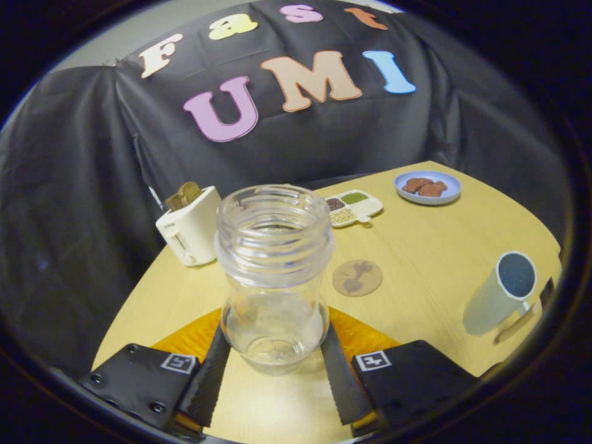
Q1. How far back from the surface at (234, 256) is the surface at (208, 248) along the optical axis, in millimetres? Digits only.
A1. 360

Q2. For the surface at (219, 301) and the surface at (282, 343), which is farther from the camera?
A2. surface at (219, 301)

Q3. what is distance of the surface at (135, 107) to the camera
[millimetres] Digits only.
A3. 518

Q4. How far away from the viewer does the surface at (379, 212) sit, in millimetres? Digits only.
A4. 456

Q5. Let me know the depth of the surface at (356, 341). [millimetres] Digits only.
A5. 90

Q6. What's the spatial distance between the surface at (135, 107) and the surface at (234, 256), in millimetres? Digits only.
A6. 997

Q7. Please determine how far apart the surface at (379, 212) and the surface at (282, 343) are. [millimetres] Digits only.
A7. 431

